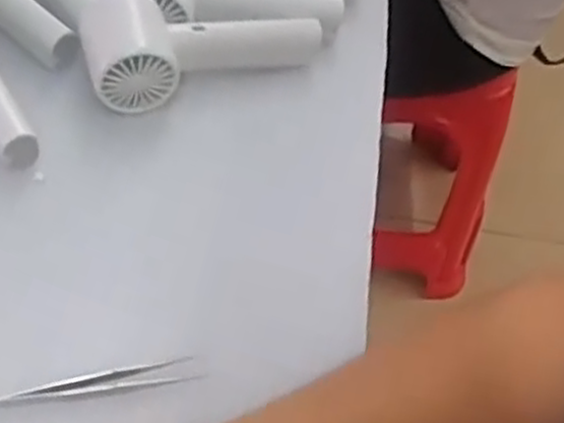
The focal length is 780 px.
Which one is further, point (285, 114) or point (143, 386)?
point (285, 114)

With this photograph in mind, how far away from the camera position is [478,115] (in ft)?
3.608

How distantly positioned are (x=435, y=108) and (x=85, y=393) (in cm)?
75.4

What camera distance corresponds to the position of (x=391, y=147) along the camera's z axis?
60.02 inches

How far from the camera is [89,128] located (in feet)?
1.606

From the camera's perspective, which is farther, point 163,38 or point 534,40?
point 534,40

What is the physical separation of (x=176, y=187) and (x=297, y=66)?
0.130 meters

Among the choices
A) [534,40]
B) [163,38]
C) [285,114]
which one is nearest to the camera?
[163,38]

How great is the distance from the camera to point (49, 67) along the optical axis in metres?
0.512

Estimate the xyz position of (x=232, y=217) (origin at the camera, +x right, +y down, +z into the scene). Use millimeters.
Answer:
(-32, 4, 494)

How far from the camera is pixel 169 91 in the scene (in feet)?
1.650

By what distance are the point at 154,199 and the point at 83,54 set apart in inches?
4.36

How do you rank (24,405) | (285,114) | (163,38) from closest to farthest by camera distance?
(24,405), (163,38), (285,114)

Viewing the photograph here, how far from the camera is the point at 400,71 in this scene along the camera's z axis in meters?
0.981

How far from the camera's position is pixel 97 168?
48.0 cm

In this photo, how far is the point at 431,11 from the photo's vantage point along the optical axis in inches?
34.29

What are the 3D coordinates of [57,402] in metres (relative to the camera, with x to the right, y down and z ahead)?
(-0.113, 0.096, 0.378)

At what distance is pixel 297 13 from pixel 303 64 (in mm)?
36

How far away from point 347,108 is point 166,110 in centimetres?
12.7

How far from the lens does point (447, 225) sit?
1.214 meters

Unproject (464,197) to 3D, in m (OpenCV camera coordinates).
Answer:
(0.267, -0.019, 1.200)

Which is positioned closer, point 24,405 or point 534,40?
point 24,405

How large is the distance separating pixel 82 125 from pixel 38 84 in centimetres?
4.6
